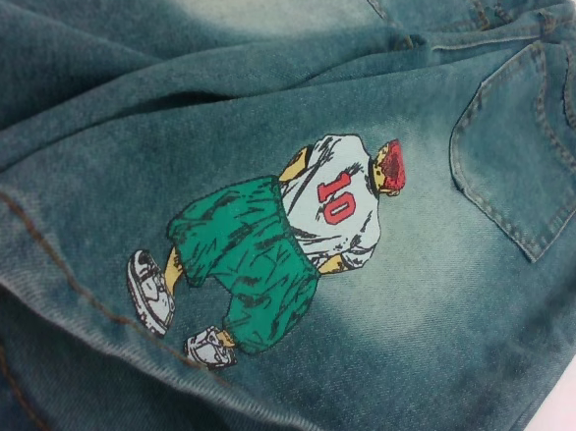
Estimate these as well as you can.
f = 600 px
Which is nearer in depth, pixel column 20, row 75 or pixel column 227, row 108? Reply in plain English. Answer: Closer: pixel column 20, row 75
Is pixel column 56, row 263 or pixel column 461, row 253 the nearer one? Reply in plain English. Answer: Closer: pixel column 56, row 263
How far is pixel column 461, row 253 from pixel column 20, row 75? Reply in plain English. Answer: It's about 0.219 meters.
